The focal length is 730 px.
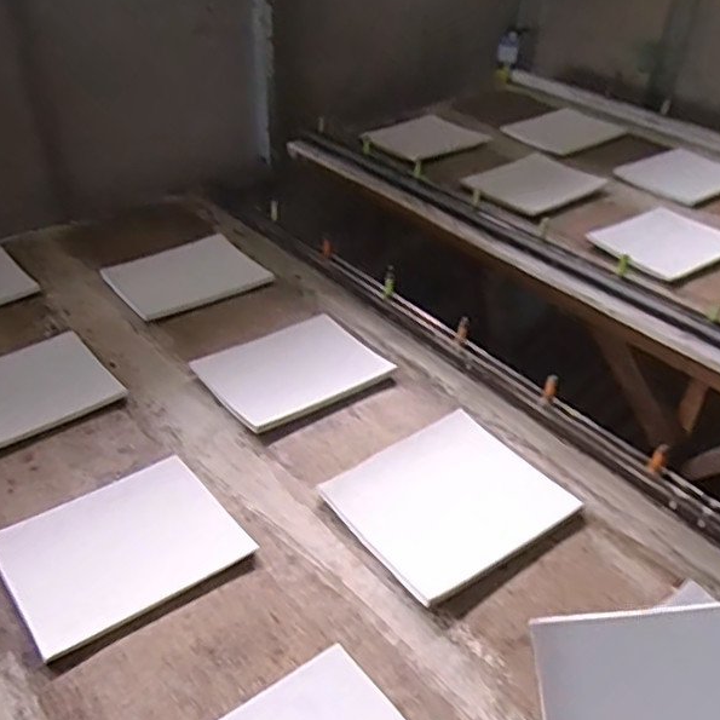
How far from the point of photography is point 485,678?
76.9 centimetres

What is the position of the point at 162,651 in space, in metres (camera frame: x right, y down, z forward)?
(-0.214, 0.316, 0.756)

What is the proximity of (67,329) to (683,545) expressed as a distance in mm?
955

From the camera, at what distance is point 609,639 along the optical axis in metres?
0.463

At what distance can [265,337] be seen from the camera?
119.1 centimetres

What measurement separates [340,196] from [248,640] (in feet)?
4.418

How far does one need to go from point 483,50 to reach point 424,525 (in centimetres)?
180.6

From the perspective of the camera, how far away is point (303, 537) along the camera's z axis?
0.900 metres

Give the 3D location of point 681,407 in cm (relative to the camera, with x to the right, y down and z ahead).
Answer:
(56.7, 8.7, 133.3)

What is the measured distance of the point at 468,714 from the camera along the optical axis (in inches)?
29.03

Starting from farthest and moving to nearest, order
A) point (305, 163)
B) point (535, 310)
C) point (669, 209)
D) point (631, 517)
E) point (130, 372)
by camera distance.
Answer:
point (535, 310), point (305, 163), point (669, 209), point (130, 372), point (631, 517)

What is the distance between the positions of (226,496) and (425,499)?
0.259 meters

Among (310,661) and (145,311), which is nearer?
(310,661)

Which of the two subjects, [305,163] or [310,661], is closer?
[310,661]

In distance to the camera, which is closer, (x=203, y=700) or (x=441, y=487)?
(x=203, y=700)

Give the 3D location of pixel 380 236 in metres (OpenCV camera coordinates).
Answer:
(0.050, -0.321, 1.967)

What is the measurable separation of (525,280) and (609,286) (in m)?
0.643

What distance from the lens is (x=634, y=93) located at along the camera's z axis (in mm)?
2216

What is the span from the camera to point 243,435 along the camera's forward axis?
1033 mm

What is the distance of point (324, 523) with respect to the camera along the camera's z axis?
92.0 cm

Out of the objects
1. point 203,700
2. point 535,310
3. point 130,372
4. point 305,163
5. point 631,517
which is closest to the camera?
point 203,700

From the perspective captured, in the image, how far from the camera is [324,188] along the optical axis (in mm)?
1895

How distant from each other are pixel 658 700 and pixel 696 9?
2.048 m
